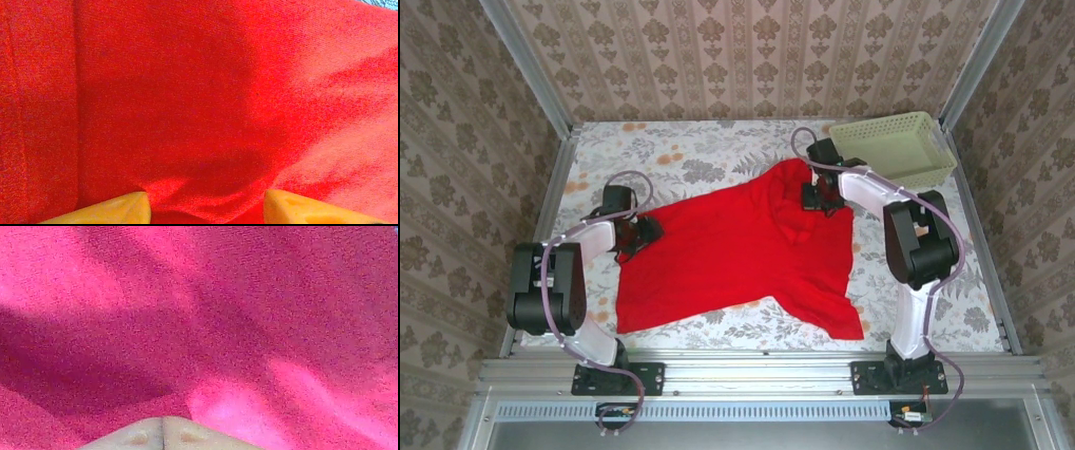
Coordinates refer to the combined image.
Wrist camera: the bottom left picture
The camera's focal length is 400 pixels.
[request] What's the horizontal offset of the cloth @ x=84, y=245 from the tool tip in this view? Use a full sentence.
[reply] Measured left/right from the fingertips, the cloth @ x=84, y=245 sits 21 mm to the left.
[request] What is the depth gap between the gripper fingertips and the cloth @ x=84, y=245, along the approach direction only? Use a full sentence.
[reply] The approach depth from the fingertips to the cloth @ x=84, y=245 is about 33 mm.
